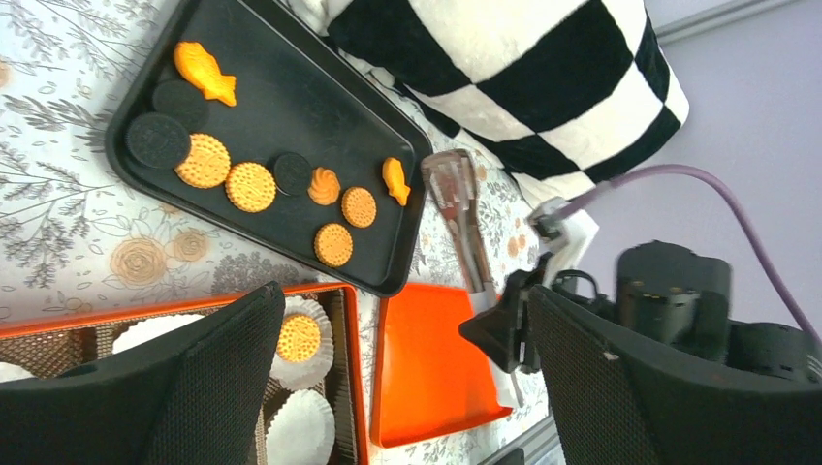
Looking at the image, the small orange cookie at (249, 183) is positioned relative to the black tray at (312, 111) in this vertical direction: down.
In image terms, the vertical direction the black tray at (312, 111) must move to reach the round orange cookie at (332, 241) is down.
